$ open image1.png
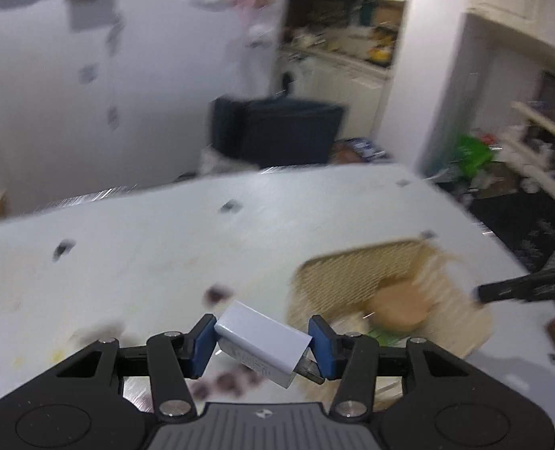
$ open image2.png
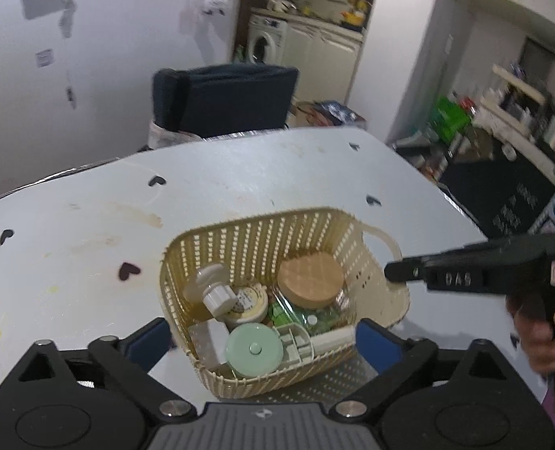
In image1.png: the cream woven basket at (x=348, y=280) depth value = 290 mm
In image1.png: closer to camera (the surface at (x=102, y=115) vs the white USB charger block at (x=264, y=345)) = the white USB charger block at (x=264, y=345)
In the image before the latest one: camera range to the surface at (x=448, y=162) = 1786 mm
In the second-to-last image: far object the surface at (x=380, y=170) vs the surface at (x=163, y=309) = the surface at (x=380, y=170)
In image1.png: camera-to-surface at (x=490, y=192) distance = 1393 mm
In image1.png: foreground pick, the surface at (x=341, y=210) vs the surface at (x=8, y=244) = the surface at (x=8, y=244)
